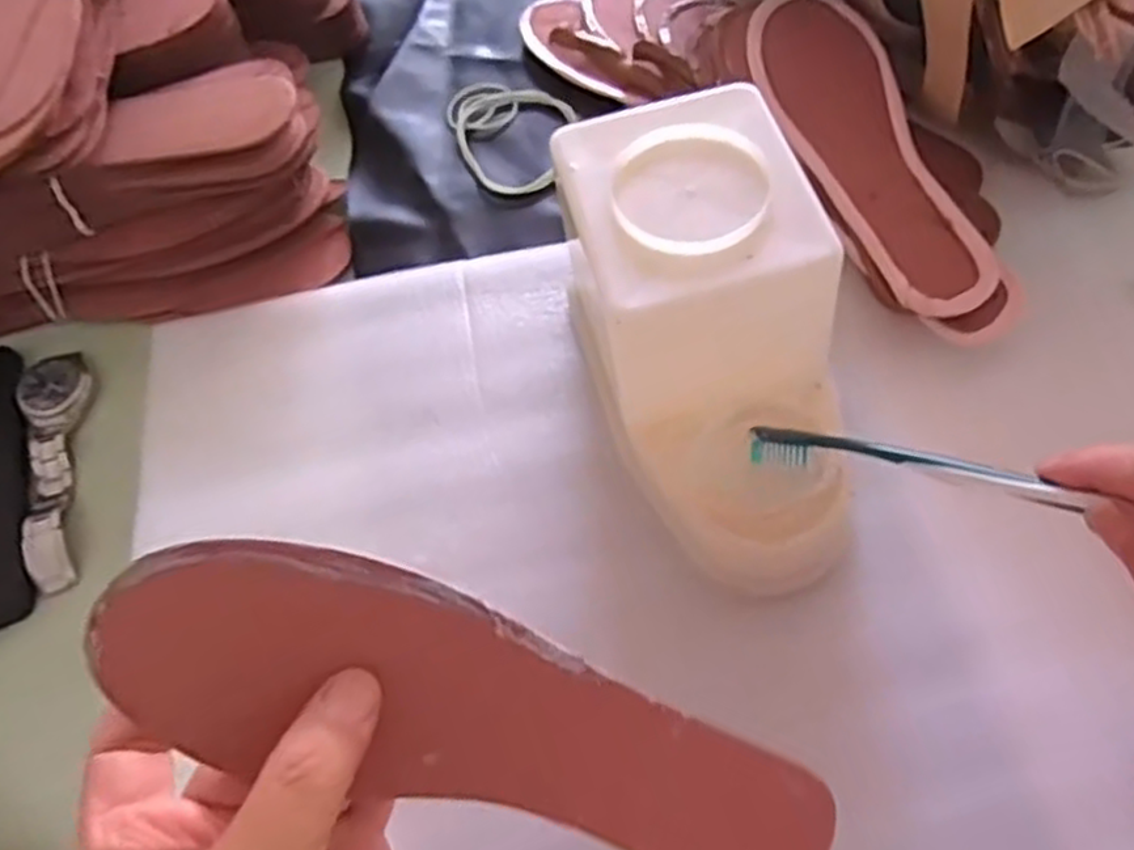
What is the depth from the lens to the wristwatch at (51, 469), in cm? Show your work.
Edge pixels: (56, 355), (56, 593)
True size parallel to the image plane ≈ 12.4 cm
Apparent size = 593 - 355 = 238 px
Focal length ≈ 890 px
Depth = focal length · true size / apparent size = 890 · 12.4 / 238 = 46.4 cm
